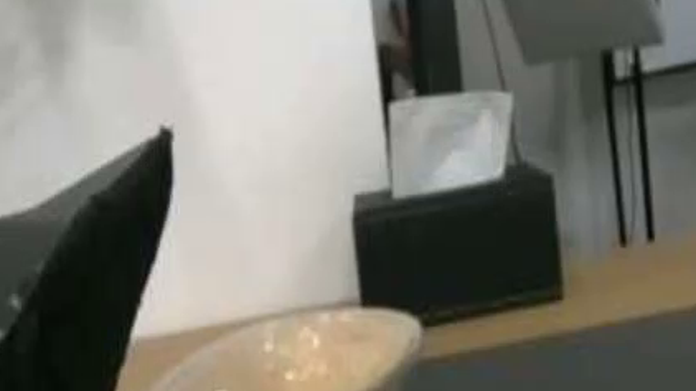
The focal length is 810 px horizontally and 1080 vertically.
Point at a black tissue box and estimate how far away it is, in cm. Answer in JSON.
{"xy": [457, 253], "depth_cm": 78.0}
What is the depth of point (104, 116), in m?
0.93
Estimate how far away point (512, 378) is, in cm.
62.0
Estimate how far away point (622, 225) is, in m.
3.02
